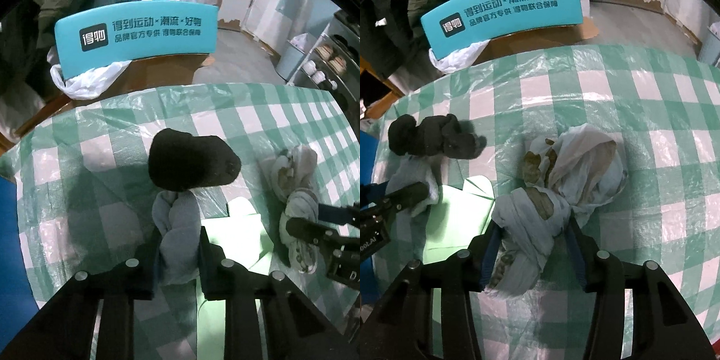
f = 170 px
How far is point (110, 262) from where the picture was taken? That's 11.7cm.
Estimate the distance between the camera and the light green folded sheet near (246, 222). Depth: 15.3cm.
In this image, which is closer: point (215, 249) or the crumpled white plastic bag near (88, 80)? Going with point (215, 249).
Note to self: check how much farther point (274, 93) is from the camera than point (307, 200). About 7.3cm.
